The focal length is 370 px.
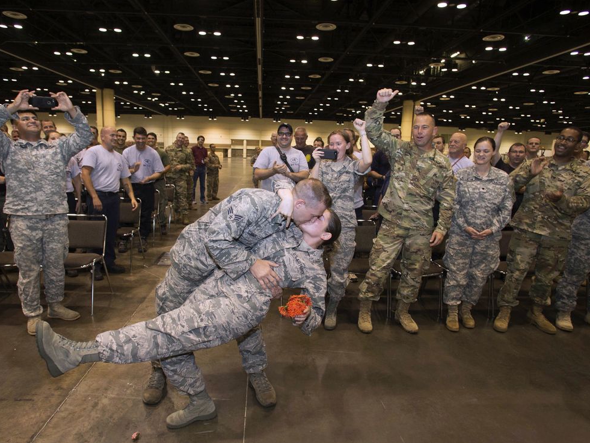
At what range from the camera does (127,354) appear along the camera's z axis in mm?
1732

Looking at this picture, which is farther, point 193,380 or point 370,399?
point 370,399

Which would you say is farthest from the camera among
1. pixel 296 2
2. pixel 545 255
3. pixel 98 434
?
pixel 296 2

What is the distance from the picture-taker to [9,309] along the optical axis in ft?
11.6

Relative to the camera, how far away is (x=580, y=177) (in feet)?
12.1

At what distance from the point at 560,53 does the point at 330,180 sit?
30.3 ft

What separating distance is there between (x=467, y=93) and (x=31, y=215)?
19063 mm

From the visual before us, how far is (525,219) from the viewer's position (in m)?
3.86

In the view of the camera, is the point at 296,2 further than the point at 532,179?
Yes

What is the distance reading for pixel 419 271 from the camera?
11.8 ft

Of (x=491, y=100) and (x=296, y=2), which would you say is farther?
(x=491, y=100)

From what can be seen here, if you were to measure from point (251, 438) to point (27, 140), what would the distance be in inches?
116

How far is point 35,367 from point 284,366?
1875mm

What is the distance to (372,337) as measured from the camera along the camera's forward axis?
3.51 metres

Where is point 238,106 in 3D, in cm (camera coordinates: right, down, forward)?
(-423, -850, 2736)

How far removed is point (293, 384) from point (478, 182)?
258 cm

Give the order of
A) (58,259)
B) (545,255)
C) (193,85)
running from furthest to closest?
(193,85) → (545,255) → (58,259)

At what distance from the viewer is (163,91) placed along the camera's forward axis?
20.6 meters

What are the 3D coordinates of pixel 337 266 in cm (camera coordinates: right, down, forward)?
(40, 44, 361)

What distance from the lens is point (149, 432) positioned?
6.97 ft

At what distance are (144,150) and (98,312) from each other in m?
3.11

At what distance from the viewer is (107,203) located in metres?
4.61

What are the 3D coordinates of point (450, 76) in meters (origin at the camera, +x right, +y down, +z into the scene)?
(5.93, -5.57, 14.67)
